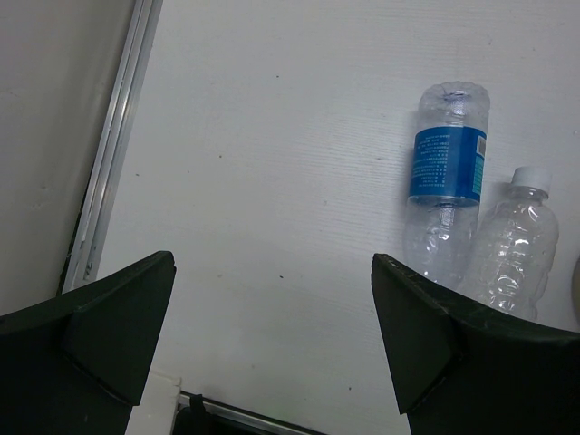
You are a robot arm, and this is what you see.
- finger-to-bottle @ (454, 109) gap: 10.4 inches
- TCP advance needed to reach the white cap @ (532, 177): 5.9 inches
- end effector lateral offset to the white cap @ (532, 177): right: 9.0 inches
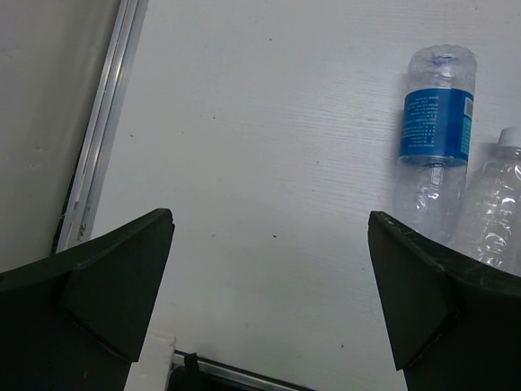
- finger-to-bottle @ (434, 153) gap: 8.8 inches
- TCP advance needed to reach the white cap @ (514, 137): 6.1 inches
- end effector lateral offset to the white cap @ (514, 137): right: 8.7 inches
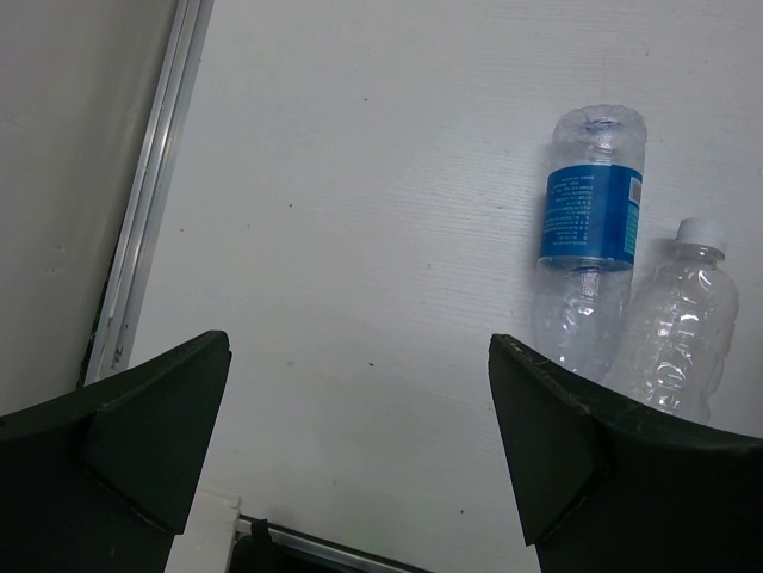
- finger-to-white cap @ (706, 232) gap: 11.3 inches
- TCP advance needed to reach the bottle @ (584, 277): 4.9 inches
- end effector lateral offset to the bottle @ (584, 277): right: 5.8 inches
